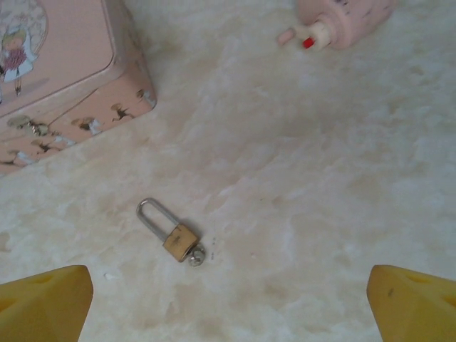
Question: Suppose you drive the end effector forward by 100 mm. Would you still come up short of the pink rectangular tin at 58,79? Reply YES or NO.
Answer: YES

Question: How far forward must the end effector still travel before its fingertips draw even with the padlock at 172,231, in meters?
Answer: approx. 0.169 m

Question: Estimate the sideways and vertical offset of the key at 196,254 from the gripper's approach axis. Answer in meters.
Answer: left by 0.031 m and down by 0.118 m

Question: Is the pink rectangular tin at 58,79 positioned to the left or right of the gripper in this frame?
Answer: left

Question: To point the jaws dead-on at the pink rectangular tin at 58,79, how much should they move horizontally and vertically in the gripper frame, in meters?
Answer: left by 0.164 m and up by 0.038 m

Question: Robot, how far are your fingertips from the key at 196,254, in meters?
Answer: approx. 0.190 m

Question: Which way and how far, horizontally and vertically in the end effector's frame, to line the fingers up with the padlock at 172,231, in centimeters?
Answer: left by 5.8 cm and down by 10.8 cm

